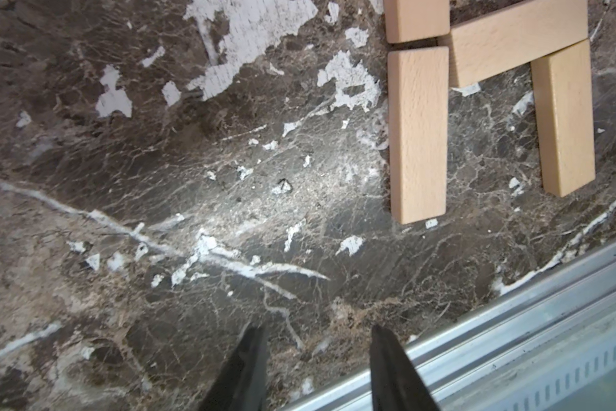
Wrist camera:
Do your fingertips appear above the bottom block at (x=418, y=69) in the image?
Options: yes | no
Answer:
no
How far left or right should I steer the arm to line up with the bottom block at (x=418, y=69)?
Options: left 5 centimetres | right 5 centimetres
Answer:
right 5 centimetres
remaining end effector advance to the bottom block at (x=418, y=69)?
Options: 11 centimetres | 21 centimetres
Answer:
11 centimetres
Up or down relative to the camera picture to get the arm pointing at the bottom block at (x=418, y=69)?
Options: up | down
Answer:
up
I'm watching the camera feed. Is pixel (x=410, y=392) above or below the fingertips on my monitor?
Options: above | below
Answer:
below
